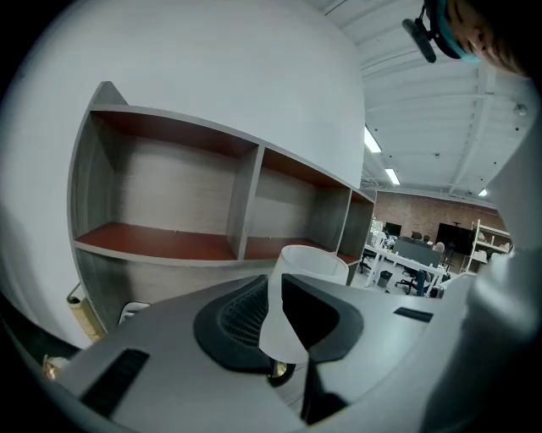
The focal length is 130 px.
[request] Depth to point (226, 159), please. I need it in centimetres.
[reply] 29.9cm, roughly.
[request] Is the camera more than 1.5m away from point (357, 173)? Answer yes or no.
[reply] no
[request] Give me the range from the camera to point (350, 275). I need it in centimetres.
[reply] Looks like 53.4cm.
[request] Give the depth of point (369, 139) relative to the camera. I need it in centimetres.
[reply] 159.9cm or so.
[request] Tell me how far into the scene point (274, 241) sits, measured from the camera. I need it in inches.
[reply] 14.6in, roughly.
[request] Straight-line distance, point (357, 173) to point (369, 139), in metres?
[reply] approx 1.782m
